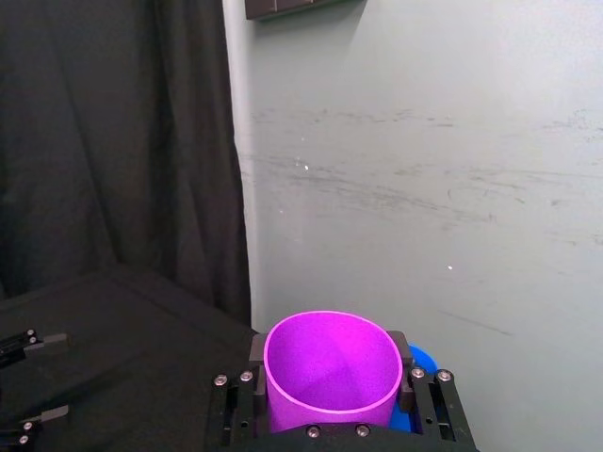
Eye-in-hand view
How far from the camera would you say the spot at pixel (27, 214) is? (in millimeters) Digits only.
677
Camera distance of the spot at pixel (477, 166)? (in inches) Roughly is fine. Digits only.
22
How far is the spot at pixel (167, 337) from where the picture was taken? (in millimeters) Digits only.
552
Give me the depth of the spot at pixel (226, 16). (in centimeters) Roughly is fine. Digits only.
80
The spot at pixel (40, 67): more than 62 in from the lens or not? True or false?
False.
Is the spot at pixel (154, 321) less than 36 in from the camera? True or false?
True.
